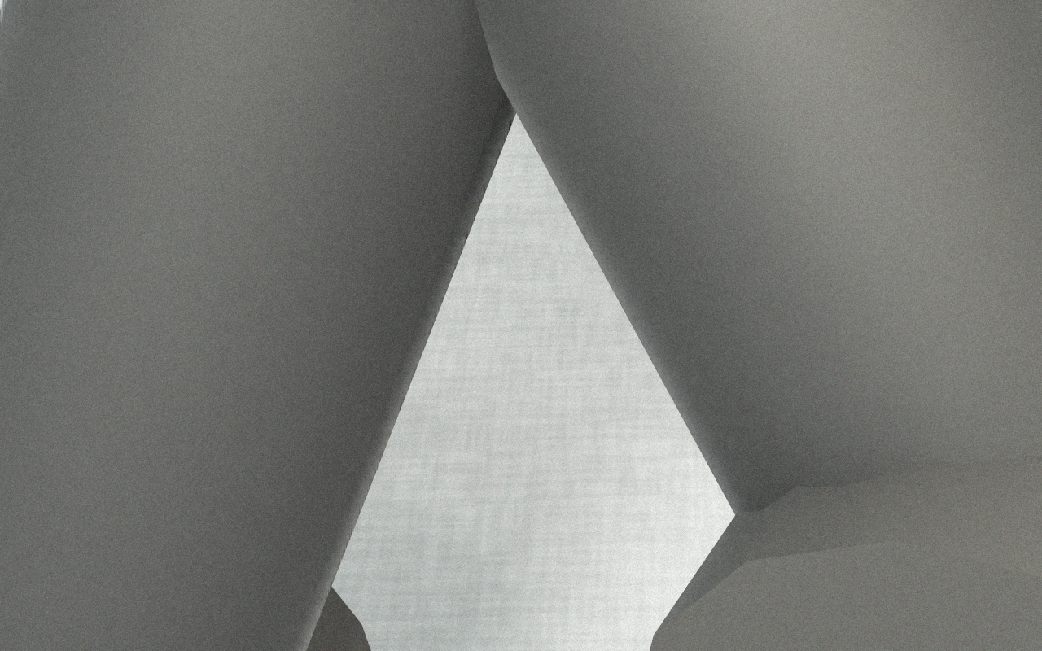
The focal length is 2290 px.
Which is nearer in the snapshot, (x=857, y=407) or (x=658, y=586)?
(x=857, y=407)

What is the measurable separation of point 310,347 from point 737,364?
6.2 cm

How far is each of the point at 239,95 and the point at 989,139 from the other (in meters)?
0.096

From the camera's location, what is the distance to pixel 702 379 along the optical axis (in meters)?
0.310

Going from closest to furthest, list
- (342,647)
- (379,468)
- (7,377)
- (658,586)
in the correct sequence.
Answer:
(7,377)
(342,647)
(658,586)
(379,468)

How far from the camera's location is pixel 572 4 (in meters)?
0.284

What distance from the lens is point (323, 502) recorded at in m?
0.349

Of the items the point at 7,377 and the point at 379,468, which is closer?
the point at 7,377

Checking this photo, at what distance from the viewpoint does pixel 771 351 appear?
297 mm

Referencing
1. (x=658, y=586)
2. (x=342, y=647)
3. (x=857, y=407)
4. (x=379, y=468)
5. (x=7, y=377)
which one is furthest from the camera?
(x=379, y=468)

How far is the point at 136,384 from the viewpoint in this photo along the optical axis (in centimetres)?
32.2

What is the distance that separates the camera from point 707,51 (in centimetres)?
28.1

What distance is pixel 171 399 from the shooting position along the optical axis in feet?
1.060

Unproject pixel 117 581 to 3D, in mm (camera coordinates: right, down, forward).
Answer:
(-60, 38, 339)

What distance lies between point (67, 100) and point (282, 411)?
54 millimetres

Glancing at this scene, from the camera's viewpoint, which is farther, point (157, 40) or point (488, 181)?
point (488, 181)

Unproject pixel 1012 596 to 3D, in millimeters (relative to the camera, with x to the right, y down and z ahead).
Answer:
(60, 33, 280)

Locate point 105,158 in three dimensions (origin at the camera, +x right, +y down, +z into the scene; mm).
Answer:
(-56, -22, 308)

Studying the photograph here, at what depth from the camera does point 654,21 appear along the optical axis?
0.922 ft

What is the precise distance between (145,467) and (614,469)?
1.232 feet

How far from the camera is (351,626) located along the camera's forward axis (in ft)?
1.387
